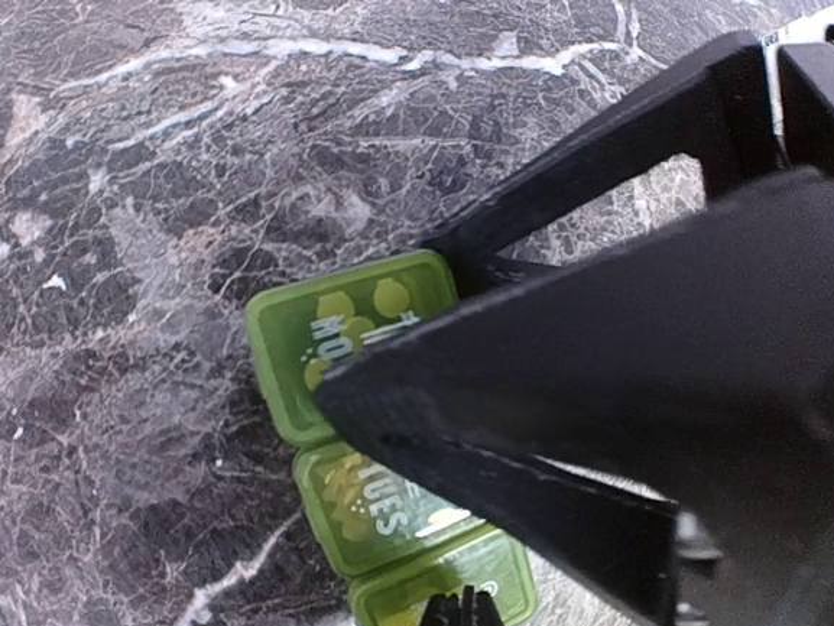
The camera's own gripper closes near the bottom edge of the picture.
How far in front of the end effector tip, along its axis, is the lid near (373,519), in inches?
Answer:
Looks like 0.3 inches.
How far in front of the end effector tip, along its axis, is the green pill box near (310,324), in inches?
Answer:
Looks like 0.9 inches.
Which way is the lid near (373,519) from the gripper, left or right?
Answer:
Left.
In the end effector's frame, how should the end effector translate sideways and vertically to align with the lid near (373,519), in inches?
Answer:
To line the gripper up with the lid near (373,519) in its own frame, it should move 0.7 inches to the left and 0.8 inches up.
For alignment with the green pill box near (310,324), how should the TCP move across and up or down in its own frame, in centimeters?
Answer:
Go 2.9 centimeters to the left and 5.4 centimeters up.
